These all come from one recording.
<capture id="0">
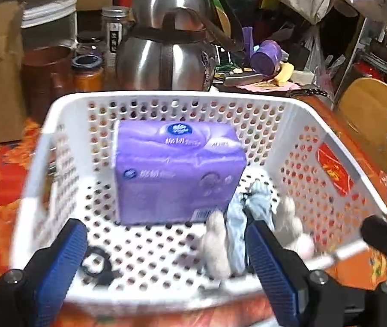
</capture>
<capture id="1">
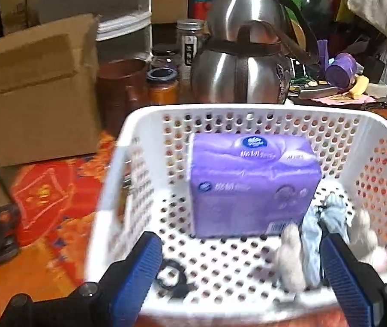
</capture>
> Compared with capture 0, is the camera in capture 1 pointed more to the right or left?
Left
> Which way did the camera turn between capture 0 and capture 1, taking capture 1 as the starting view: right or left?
Right
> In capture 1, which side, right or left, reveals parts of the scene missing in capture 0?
Left
